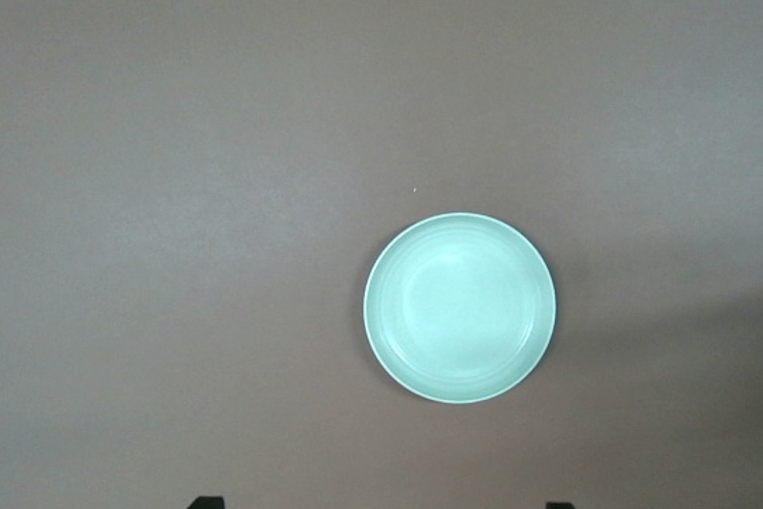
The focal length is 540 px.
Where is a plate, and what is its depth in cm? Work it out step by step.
Pixel: (460, 290)
Opposite edges: (364, 308), (555, 308)
Size in pixels = 555 − 364 = 191 px
True size ≈ 18.5 cm
Depth = focal length × true size ÷ size in pixels = 540 × 18.5 ÷ 191 = 52.3 cm
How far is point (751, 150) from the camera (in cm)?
50.4
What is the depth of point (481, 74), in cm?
50.4
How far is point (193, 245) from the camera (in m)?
0.536
